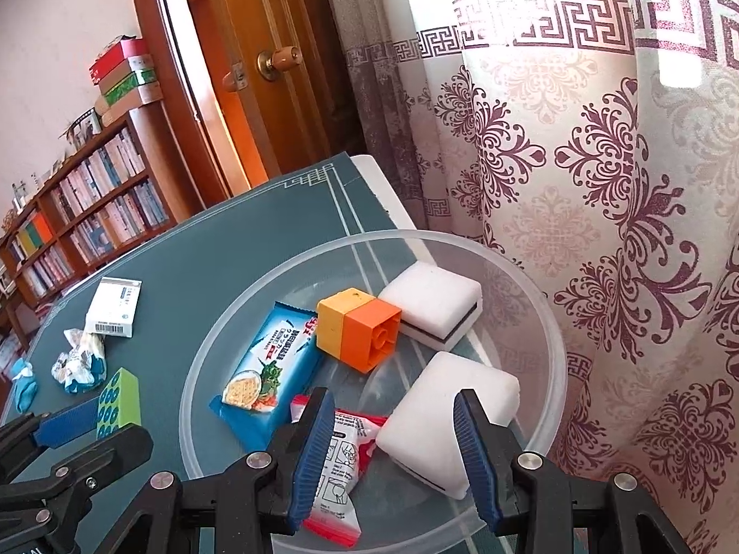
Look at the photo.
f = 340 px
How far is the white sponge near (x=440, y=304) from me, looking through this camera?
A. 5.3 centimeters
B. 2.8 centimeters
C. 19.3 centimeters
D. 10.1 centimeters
C.
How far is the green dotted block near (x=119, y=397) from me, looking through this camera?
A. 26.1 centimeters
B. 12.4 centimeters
B.
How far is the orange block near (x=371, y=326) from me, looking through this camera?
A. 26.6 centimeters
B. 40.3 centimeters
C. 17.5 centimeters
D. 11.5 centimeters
C.
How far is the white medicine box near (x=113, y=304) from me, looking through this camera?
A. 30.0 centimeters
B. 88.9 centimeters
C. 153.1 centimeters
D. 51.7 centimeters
A.
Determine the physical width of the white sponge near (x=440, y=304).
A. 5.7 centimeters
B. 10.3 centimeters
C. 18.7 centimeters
A.
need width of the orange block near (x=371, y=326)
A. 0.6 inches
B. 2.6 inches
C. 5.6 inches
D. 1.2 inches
D.
